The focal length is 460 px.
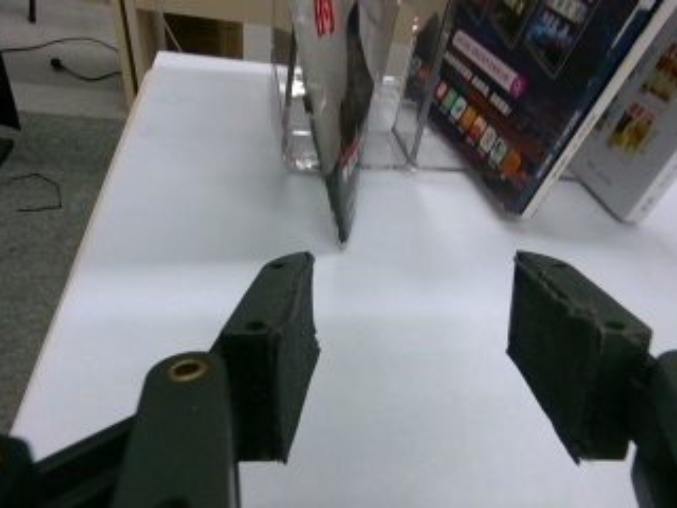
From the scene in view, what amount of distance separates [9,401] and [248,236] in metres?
0.83

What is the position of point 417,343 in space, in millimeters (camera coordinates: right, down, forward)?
(34, 38, 192)

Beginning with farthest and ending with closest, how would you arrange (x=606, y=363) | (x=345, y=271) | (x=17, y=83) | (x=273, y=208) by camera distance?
1. (x=17, y=83)
2. (x=273, y=208)
3. (x=345, y=271)
4. (x=606, y=363)

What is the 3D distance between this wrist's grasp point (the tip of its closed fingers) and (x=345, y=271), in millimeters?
106

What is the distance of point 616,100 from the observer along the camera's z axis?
0.927ft

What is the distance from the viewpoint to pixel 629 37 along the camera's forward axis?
0.641 ft

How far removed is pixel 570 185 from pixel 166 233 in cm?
26.4

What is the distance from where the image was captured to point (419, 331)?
0.647 ft

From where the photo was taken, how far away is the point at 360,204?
0.851ft

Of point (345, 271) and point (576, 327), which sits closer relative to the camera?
point (576, 327)

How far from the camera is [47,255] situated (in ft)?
3.50

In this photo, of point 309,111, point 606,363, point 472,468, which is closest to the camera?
point 606,363

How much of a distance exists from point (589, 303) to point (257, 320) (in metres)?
0.06

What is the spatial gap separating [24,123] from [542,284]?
67.00 inches

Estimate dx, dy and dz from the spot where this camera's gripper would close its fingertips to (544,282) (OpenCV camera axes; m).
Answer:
(0.022, -0.002, -0.025)

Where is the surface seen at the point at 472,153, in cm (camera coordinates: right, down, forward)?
(8.8, -6.6, 29.3)

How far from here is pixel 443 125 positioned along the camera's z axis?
326mm

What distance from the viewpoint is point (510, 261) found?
9.48 inches

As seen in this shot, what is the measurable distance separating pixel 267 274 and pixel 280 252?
12.6 cm

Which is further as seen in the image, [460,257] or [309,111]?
[460,257]

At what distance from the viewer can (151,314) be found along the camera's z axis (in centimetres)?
18.5

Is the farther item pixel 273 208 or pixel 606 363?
pixel 273 208

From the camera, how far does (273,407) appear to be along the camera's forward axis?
0.245 ft

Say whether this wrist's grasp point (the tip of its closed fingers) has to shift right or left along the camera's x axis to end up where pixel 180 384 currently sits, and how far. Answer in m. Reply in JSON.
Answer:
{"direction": "left", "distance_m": 0.041}

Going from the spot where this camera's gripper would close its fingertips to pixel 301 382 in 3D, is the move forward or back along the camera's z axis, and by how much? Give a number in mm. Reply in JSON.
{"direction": "back", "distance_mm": 24}

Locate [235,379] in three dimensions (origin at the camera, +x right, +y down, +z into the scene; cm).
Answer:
(-1.6, 2.0, 7.4)

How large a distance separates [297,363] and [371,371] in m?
0.10
